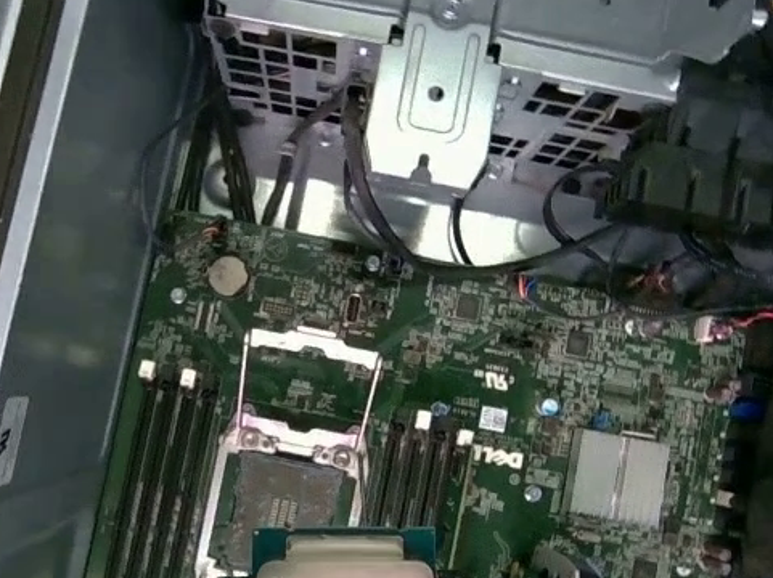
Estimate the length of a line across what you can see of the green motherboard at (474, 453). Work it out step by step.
Real size ≈ 30.4 cm
Endpoints: (114, 439), (718, 464)
Size in the image = √((718 - 114)² + (464 - 439)²) = 605 px
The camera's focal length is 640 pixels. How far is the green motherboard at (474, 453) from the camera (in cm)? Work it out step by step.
Distance = focal length · real size / size in the image = 640 · 30.4 / 605 = 32.2 cm
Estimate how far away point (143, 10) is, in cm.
25.6
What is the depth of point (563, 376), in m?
0.322
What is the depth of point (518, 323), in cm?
32.5
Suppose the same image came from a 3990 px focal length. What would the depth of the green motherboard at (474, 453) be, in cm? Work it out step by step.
Distance = focal length · real size / size in the image = 3990 · 30.4 / 605 = 200.5 cm
